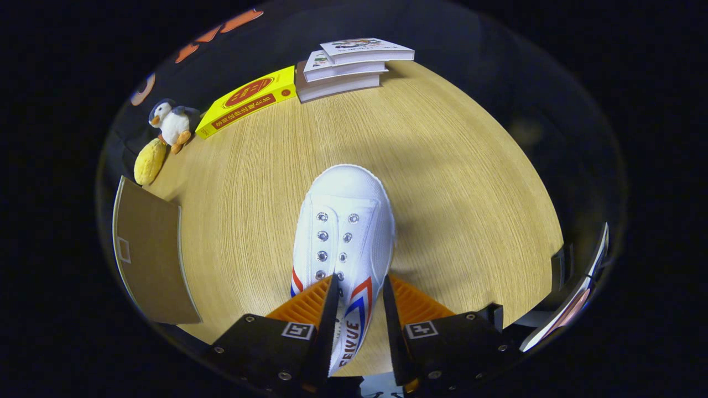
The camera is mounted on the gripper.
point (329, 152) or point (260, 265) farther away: point (329, 152)
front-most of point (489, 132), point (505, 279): point (505, 279)
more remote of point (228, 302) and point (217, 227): point (217, 227)
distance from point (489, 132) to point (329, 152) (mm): 273
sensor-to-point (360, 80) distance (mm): 267
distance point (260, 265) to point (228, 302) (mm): 94
